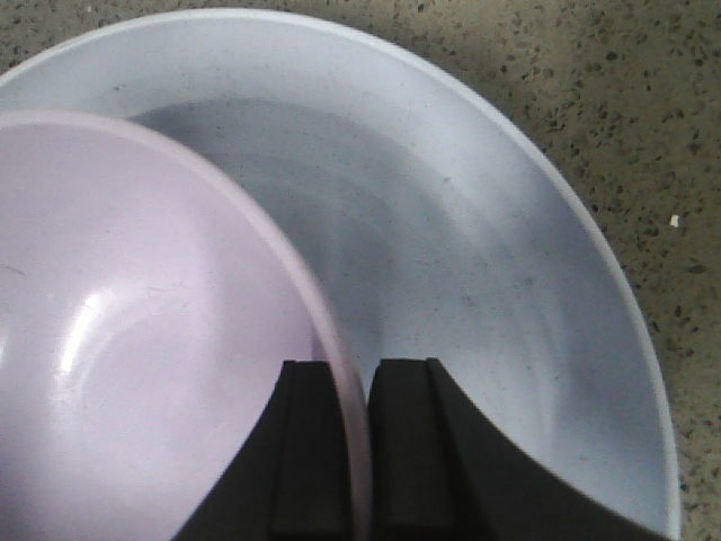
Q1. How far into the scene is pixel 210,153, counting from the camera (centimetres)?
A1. 16.1 cm

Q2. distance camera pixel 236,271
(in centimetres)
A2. 14.1 cm

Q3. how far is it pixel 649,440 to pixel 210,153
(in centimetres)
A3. 13.3 cm

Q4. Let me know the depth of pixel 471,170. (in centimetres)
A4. 14.4 cm

